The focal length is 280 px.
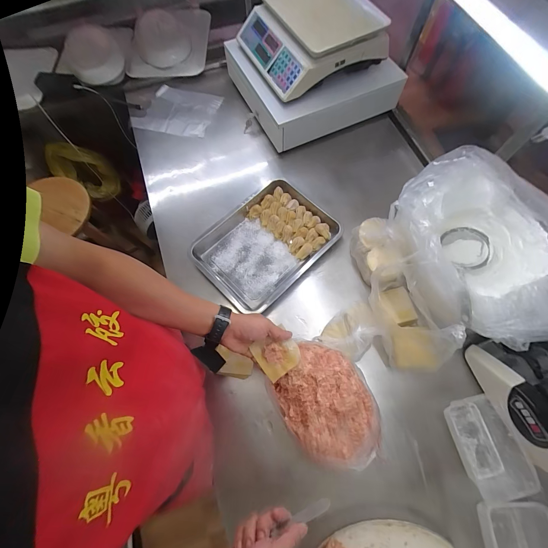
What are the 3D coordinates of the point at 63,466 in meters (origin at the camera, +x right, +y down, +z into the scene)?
(-0.170, 0.155, 0.226)

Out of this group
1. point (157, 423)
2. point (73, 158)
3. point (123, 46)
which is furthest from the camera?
point (73, 158)

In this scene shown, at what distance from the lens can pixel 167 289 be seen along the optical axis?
0.45 metres

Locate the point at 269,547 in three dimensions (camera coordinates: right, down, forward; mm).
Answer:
(-7, 364, 373)

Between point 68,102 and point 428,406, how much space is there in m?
1.47

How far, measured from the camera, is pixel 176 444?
1.126 feet

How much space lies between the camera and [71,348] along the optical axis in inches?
10.66

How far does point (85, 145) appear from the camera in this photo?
1156mm

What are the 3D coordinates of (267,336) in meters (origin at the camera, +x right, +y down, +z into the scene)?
(-0.012, 0.115, 0.512)

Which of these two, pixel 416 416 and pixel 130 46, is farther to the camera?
pixel 130 46

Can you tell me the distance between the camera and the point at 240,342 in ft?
1.62

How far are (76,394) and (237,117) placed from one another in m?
0.88

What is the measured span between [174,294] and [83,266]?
13.1cm

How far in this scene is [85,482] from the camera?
23.5 cm

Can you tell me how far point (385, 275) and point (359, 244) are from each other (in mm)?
96

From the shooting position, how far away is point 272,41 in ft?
2.47

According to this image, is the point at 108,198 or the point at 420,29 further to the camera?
the point at 108,198

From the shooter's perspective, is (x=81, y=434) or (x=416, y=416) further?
(x=416, y=416)

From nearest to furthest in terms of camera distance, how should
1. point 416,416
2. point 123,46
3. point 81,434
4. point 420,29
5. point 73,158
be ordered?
point 81,434 < point 416,416 < point 420,29 < point 123,46 < point 73,158

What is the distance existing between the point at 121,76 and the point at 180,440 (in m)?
1.14

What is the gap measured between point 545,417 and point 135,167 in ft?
4.80

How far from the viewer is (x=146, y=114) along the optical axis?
934mm

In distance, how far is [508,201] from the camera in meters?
0.56
